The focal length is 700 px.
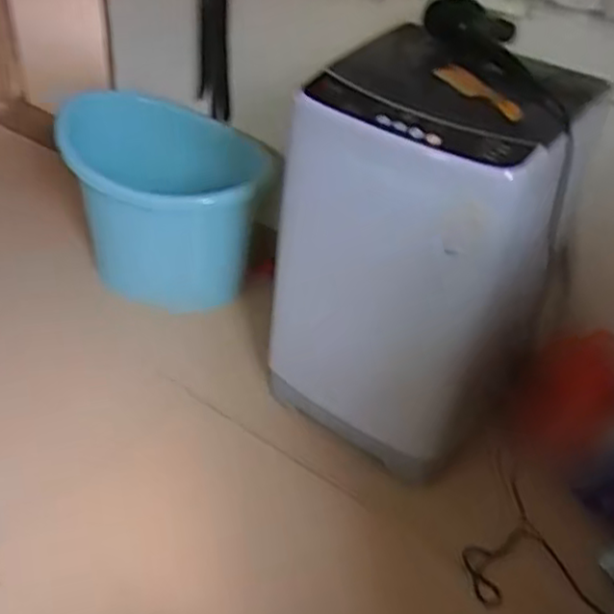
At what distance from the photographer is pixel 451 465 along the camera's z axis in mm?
1566

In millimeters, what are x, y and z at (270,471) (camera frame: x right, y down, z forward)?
(-88, 402, 1700)

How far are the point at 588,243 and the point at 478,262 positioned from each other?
46.1 cm

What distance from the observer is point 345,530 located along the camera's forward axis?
1574mm

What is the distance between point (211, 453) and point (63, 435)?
0.448 meters

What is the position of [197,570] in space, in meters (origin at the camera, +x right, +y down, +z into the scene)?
(-0.261, 0.628, 1.655)

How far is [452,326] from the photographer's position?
1372 millimetres

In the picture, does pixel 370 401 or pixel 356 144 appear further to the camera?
pixel 370 401

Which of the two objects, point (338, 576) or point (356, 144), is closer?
point (356, 144)

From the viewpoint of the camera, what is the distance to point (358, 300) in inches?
58.55

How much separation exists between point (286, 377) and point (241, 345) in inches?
10.38

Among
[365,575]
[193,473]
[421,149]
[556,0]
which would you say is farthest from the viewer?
[193,473]

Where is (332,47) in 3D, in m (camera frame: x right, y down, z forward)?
(0.066, -0.674, 1.816)

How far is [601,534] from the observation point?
59.31 inches

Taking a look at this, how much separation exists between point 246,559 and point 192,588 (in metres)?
0.144

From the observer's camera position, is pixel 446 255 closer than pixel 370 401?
Yes

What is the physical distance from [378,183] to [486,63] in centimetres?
38.1

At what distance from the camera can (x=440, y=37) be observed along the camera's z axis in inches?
54.88

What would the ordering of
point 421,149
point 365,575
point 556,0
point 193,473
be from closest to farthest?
point 421,149, point 556,0, point 365,575, point 193,473

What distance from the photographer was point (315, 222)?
1493mm

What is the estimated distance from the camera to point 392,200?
4.270 feet

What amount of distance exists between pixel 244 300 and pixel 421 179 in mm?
877

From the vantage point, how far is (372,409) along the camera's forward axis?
1545 mm
